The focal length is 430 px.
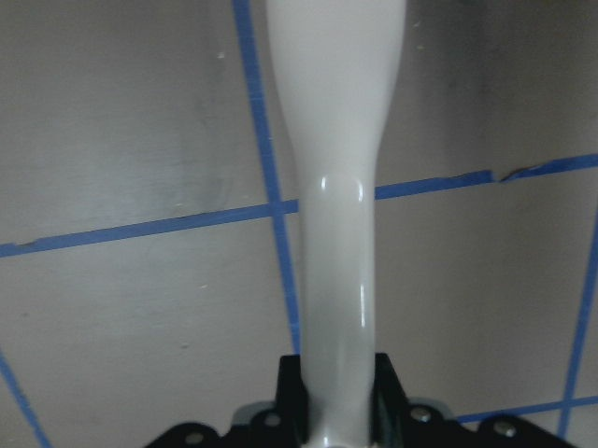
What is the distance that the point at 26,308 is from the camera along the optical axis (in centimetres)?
33.4

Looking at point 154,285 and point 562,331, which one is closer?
point 154,285

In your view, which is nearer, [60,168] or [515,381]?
[60,168]

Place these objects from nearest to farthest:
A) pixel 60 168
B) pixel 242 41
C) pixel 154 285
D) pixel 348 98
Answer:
pixel 348 98
pixel 242 41
pixel 60 168
pixel 154 285

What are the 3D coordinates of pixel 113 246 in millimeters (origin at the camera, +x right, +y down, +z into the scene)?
(-135, 15, 314)

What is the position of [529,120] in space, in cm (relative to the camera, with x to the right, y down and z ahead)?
(15.2, -7.0, 28.7)

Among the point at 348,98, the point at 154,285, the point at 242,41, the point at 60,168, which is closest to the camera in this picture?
the point at 348,98

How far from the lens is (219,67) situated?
265mm

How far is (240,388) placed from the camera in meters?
0.377

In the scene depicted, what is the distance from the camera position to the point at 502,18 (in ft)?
0.850

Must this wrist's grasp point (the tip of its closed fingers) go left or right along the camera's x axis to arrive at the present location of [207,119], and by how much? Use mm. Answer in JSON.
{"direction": "left", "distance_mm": 71}

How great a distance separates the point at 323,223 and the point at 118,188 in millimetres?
214

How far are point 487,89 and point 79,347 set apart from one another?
1.180 ft

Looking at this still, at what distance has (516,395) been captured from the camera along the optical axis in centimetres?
39.3

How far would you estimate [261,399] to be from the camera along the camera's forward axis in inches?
15.08

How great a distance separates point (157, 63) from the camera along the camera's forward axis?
0.862 ft

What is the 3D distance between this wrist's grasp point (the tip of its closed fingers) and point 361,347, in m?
0.038

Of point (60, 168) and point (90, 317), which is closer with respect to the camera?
point (60, 168)

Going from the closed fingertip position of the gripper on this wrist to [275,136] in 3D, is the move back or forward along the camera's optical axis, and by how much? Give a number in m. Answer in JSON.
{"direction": "forward", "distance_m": 0.124}

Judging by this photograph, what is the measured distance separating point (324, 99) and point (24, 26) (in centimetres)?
22.6

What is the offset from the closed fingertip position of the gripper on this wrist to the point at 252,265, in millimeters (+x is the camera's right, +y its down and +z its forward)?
(-48, -28, 165)

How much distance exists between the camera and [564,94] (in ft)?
0.919

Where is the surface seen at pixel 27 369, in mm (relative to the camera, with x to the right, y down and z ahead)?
(-227, 120, 359)

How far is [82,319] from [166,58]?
0.212 metres

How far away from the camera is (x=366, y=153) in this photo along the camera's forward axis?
128 millimetres

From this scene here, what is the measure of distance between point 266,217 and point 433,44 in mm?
155

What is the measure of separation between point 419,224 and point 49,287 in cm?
28.0
